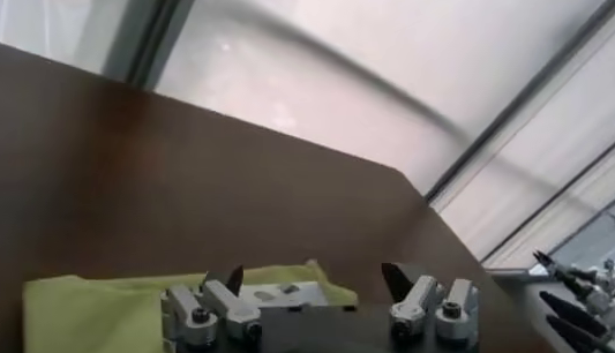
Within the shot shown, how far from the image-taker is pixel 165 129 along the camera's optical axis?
496 millimetres

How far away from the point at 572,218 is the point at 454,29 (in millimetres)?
2429

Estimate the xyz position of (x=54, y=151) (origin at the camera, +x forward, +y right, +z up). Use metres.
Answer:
(0.357, -0.243, 0.024)

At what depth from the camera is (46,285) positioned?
0.847 feet

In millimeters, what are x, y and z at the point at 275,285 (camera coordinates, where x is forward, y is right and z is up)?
(375, -32, -108)

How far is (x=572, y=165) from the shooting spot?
2035 millimetres

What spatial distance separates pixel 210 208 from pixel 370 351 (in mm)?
316

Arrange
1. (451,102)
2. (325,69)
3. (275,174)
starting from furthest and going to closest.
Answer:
(451,102), (325,69), (275,174)

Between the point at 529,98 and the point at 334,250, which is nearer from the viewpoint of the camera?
the point at 334,250

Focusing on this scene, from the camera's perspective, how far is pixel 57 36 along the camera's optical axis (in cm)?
60.2

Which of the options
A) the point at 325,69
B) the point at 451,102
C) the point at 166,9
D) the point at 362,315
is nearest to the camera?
the point at 362,315

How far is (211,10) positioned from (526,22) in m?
0.932

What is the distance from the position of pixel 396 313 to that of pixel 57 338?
0.712ft

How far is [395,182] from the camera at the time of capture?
88.3cm

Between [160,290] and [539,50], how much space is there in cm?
136.9

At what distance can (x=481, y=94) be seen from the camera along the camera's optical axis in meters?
1.278

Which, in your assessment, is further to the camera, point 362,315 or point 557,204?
point 557,204

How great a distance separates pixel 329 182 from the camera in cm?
66.6

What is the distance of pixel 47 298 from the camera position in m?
0.252

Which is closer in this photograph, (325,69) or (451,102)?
(325,69)

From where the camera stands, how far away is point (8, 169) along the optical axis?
0.313 m

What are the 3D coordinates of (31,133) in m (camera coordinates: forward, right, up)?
(0.358, -0.266, 0.042)

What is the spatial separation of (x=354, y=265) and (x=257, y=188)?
16.8cm
